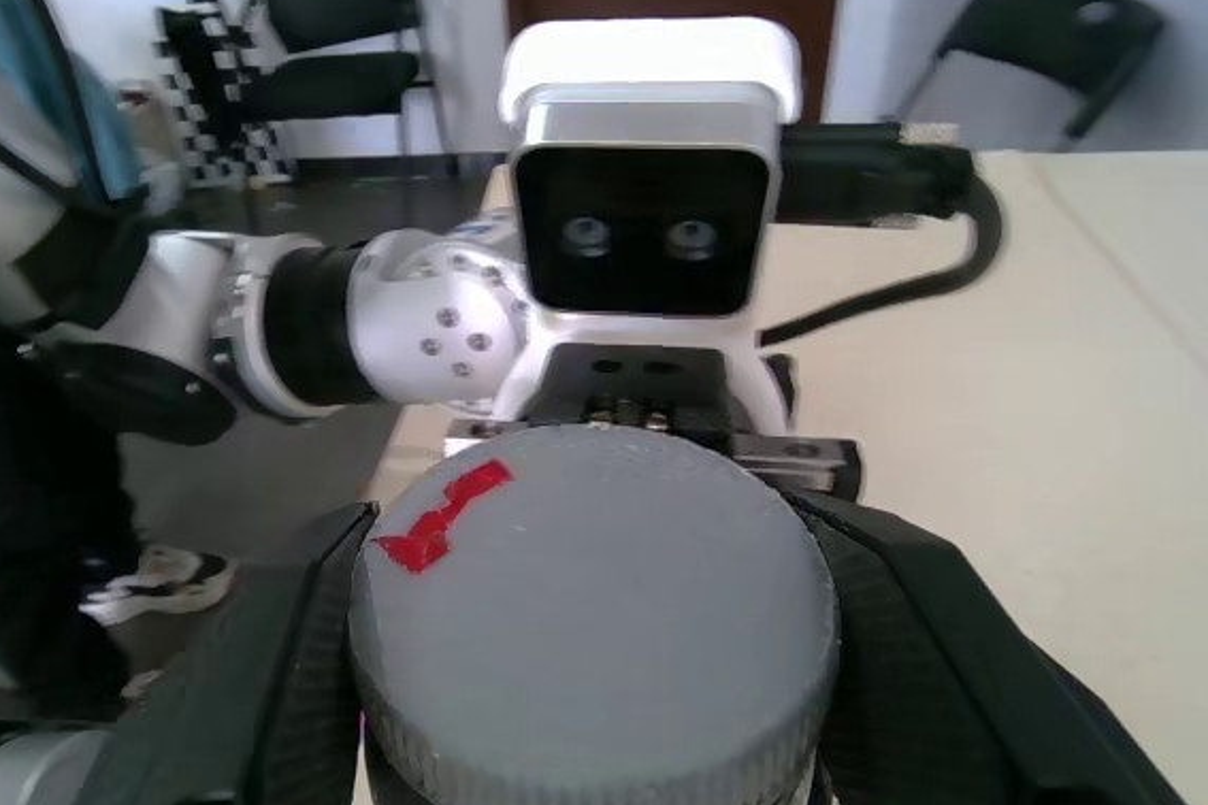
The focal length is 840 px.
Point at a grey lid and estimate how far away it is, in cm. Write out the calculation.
Location: (599, 682)
Endpoints: (352, 641), (836, 641)
Apparent span = 836 - 352 = 484 px
Physical span ≈ 4.5 cm
Depth = focal length · physical span / apparent span = 840 · 4.5 / 484 = 7.8 cm
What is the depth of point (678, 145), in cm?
12.6
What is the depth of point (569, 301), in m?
0.163
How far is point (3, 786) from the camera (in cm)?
32.2
